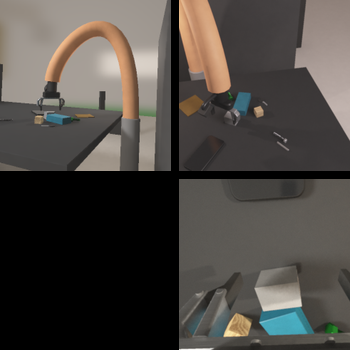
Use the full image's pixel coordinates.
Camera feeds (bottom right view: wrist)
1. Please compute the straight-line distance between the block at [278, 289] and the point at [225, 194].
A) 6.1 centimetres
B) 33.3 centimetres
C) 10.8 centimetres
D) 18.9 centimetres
C
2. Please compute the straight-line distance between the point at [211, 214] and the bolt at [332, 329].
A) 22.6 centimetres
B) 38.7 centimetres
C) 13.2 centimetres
A
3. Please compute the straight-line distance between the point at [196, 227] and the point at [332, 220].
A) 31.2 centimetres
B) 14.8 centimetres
B
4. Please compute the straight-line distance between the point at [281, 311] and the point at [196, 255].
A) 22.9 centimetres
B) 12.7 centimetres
B
